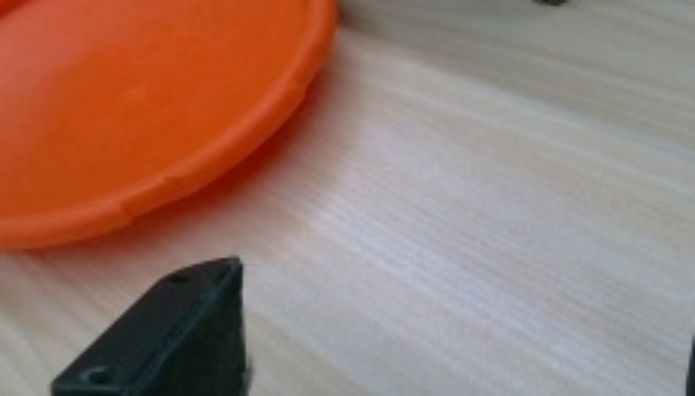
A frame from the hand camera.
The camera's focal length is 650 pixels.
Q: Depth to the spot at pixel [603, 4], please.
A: roughly 0.21 m
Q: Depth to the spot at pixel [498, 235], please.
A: roughly 0.16 m
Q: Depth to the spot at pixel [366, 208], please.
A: roughly 0.18 m
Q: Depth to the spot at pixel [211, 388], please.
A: roughly 0.08 m
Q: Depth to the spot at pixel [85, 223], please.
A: roughly 0.17 m
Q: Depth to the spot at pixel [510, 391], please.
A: roughly 0.14 m
